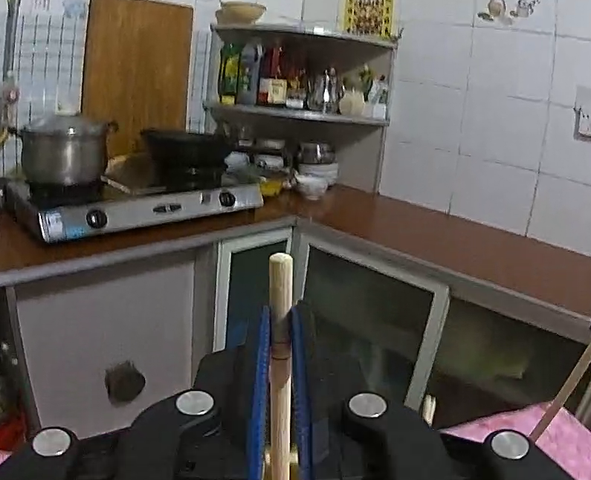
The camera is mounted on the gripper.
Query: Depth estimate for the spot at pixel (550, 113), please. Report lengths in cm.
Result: 139.4 cm
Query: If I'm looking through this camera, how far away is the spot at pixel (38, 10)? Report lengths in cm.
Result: 115.5 cm
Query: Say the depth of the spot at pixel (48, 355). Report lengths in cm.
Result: 100.9 cm
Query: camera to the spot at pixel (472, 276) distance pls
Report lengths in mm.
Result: 1123 mm
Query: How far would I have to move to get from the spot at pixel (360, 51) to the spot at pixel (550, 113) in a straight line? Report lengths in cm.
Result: 81.0 cm
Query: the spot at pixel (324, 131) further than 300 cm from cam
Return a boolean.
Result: false
